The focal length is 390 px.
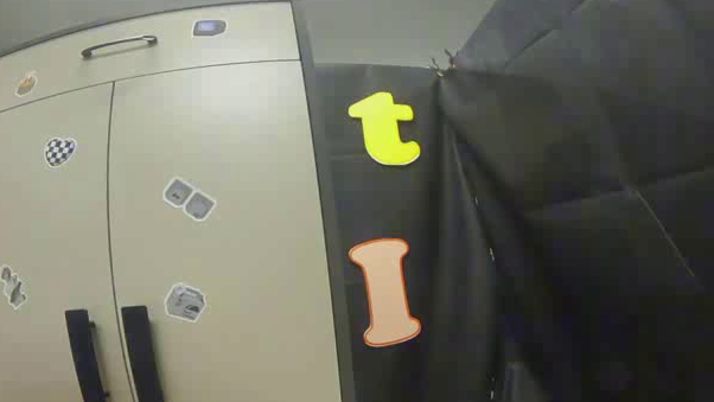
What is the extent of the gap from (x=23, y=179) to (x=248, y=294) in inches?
13.49

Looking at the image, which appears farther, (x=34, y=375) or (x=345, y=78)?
(x=345, y=78)

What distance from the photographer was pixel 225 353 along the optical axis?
0.355m

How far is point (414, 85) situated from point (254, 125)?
0.858m

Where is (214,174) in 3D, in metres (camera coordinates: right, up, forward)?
(-0.155, 0.037, 0.401)

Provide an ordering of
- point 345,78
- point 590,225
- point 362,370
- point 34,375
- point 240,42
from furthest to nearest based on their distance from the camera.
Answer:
point 345,78, point 362,370, point 590,225, point 240,42, point 34,375

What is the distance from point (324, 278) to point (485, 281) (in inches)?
25.74

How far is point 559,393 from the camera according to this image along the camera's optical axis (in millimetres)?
624

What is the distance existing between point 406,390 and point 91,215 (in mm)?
907

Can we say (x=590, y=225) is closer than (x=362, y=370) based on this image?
Yes

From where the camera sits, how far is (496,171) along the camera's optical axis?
86.1 centimetres

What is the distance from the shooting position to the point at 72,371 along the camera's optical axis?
30.3 centimetres

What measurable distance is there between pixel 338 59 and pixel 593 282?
3.231ft

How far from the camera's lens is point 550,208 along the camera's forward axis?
0.671 meters

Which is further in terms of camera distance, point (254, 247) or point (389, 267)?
point (389, 267)

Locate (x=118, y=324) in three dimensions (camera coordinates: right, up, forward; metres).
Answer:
(-0.259, -0.143, 0.333)

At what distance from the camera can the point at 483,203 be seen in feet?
3.039

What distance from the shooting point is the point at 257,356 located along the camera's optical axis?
36.3 cm

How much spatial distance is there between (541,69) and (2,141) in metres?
0.909

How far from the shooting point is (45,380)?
0.949 feet

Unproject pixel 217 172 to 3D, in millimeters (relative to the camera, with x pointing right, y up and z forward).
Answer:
(-152, 40, 403)

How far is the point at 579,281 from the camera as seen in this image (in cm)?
59.6

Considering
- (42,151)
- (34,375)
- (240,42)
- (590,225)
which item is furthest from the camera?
(590,225)
